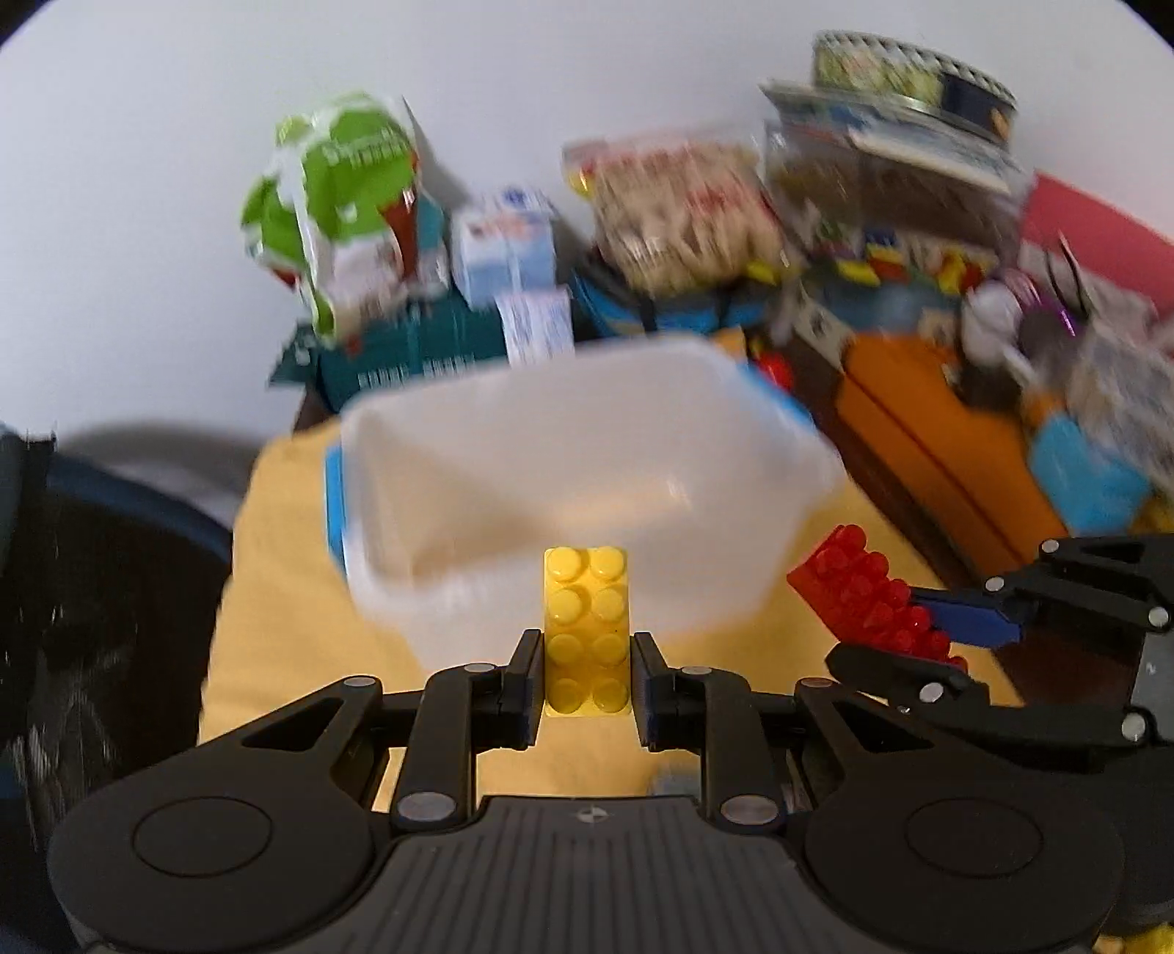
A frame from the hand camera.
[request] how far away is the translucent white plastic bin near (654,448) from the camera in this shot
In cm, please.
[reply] approx. 43.3 cm
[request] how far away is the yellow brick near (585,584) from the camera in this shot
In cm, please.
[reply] approx. 13.4 cm
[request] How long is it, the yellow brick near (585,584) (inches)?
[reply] approx. 1.6 in
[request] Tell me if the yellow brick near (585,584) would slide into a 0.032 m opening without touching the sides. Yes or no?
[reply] yes
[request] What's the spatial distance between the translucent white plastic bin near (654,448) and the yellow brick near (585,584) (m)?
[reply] approx. 0.313 m
